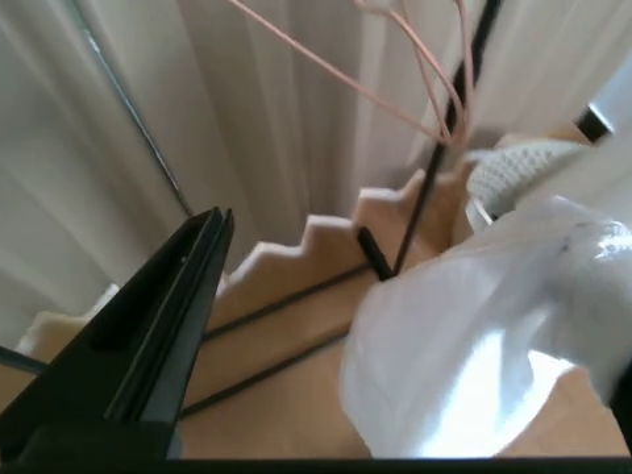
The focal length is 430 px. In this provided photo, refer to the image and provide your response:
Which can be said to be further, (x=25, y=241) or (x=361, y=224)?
(x=361, y=224)

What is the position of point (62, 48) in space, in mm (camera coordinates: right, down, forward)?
(-346, -261, 626)

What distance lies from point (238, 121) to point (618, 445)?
1.24m

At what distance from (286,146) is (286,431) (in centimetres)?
72.1

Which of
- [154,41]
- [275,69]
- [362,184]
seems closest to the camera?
[154,41]

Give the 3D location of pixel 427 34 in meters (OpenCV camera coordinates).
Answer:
(0.234, -0.423, 0.882)

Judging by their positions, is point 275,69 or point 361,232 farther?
point 361,232

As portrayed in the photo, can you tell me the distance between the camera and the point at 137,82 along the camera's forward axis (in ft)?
2.26

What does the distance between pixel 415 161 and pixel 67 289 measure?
1.01m

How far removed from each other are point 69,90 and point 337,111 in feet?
1.69

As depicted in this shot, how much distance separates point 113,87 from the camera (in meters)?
0.68

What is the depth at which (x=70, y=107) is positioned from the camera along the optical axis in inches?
28.92

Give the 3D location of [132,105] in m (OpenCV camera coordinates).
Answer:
(-0.288, -0.208, 0.712)

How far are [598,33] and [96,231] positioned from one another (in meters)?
1.35

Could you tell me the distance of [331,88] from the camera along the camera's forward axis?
922mm

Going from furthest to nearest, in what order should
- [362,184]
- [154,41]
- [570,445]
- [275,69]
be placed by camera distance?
[362,184] > [570,445] > [275,69] > [154,41]

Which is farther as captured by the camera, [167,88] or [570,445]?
[570,445]

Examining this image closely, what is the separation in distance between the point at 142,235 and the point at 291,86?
50.7 cm

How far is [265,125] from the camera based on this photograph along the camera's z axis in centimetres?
90.6

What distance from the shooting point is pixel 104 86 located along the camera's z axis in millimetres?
670

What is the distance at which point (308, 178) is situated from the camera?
1.23 metres

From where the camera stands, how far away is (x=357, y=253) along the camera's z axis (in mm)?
1362

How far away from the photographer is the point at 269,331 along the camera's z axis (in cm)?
125.3
